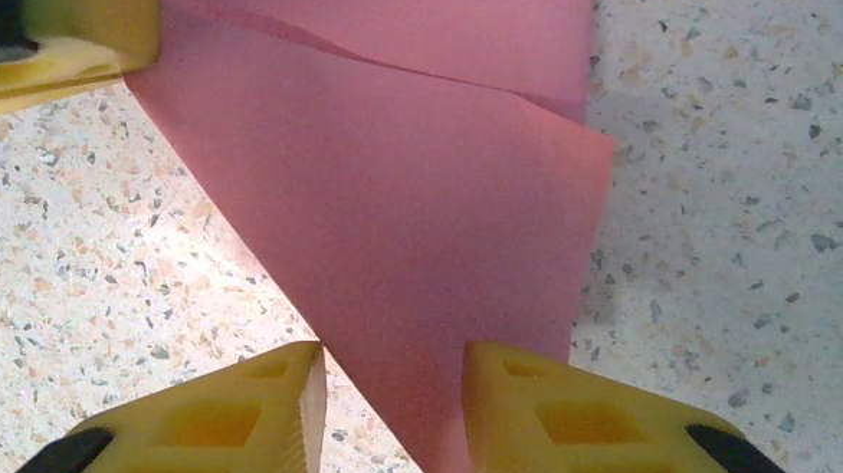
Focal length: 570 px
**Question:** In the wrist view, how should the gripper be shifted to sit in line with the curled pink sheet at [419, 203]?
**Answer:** right by 0.5 centimeters; up by 1.4 centimeters

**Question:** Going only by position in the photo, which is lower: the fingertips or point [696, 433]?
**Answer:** point [696, 433]

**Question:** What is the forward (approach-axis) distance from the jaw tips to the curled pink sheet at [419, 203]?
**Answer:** 3.1 centimeters

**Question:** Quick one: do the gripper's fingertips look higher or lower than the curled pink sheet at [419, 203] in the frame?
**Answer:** lower

